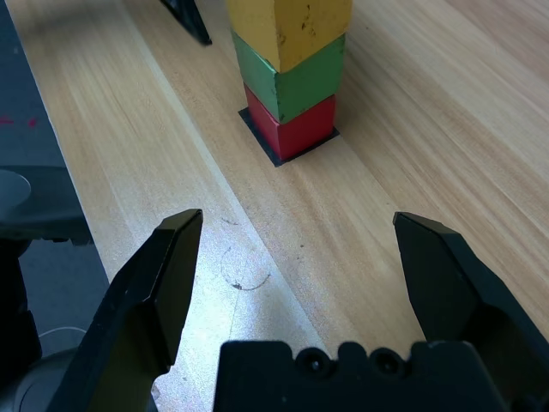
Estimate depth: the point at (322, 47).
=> ~152 mm.
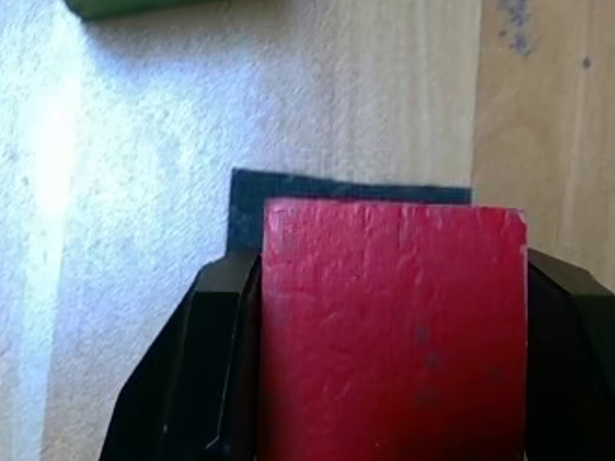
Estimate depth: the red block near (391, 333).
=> ~105 mm.
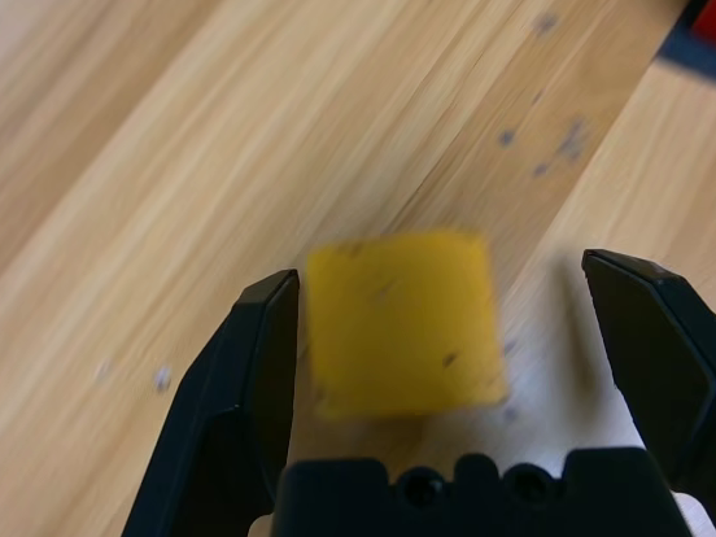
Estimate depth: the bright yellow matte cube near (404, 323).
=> ~137 mm.
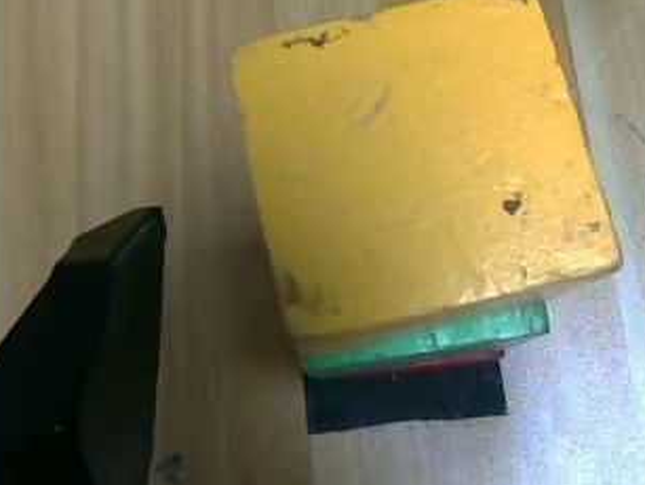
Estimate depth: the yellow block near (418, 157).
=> ~121 mm.
